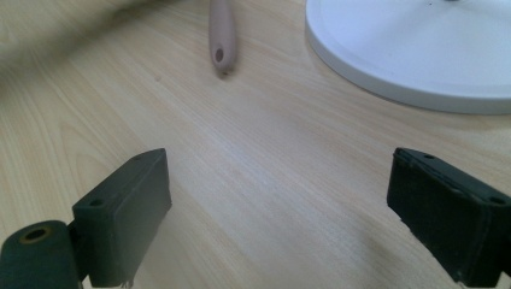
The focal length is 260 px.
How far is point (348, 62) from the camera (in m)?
0.167
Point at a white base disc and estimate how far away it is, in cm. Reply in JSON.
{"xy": [421, 51], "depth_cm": 16.1}
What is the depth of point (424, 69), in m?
0.152
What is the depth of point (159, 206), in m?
0.087
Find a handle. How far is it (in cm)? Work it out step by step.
Pixel: (222, 34)
Edges: (209, 37), (234, 35)
Span in the image = √((234 − 209)² + (37 − 35)²) = 25 px
True span ≈ 2.1 cm
Depth = focal length × true span ÷ span in the image = 260 × 2.1 ÷ 25 = 21.8 cm
